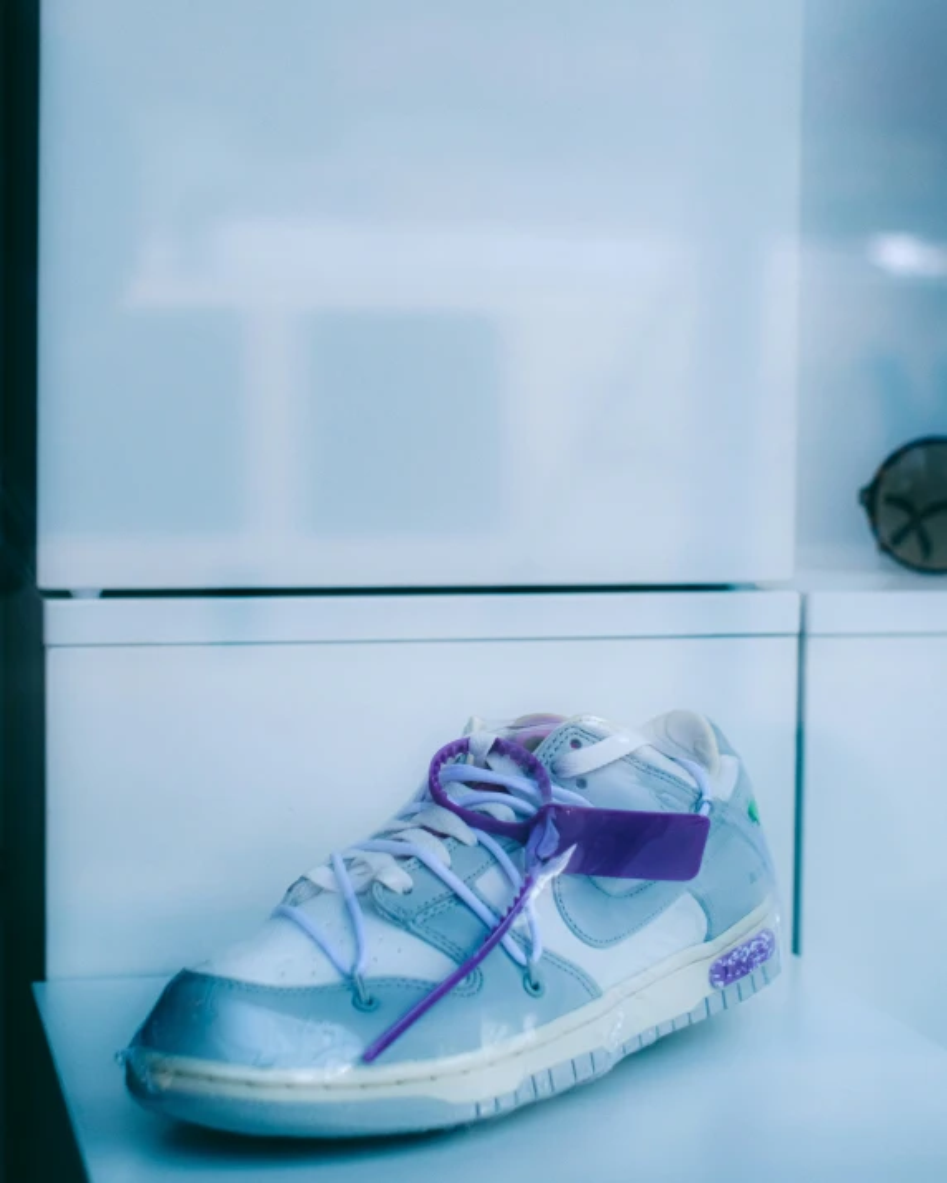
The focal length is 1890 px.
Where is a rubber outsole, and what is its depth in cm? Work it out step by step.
Position in the image: (419, 1107)
Edges: (141, 1102), (777, 973)
Apparent size = √((777 - 141)² + (1102 - 973)²) = 649 px
Physical size ≈ 24.5 cm
Depth = focal length · physical size / apparent size = 1890 · 24.5 / 649 = 71.3 cm
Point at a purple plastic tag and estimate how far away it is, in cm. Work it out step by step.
Position in the image: (631, 842)
Edges: (560, 836), (702, 849)
Apparent size = √((702 - 560)² + (849 - 836)²) = 143 px
Physical size ≈ 6.0 cm
Depth = focal length · physical size / apparent size = 1890 · 6.0 / 143 = 79.3 cm
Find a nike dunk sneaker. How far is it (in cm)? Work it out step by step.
Position in the image: (480, 940)
Edges: (138, 1099), (754, 811)
Apparent size = √((754 - 138)² + (1099 - 811)²) = 680 px
Physical size ≈ 27.7 cm
Depth = focal length · physical size / apparent size = 1890 · 27.7 / 680 = 77.0 cm
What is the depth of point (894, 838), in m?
1.024
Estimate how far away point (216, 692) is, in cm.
96.7
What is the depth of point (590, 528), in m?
1.029
